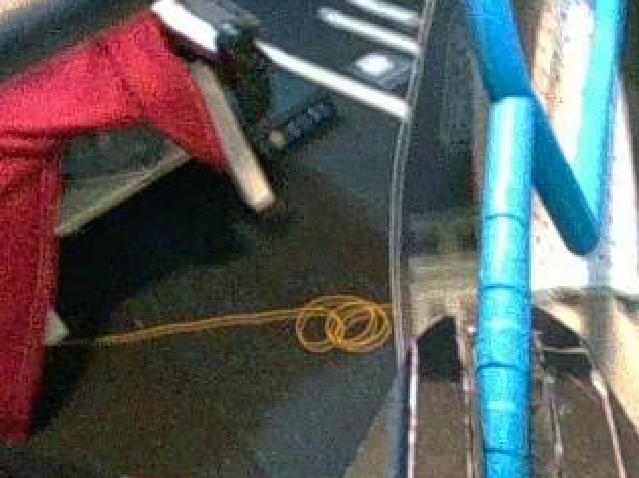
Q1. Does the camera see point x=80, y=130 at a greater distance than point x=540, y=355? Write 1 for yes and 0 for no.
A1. 1

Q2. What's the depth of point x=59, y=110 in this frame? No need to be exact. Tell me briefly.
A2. Roughly 117cm.

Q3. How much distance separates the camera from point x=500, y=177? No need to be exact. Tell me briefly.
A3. That's 8cm.

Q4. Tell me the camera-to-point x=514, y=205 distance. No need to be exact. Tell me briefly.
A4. Close to 8cm.

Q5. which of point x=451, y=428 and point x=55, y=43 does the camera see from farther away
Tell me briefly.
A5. Point x=55, y=43 sits farther back.

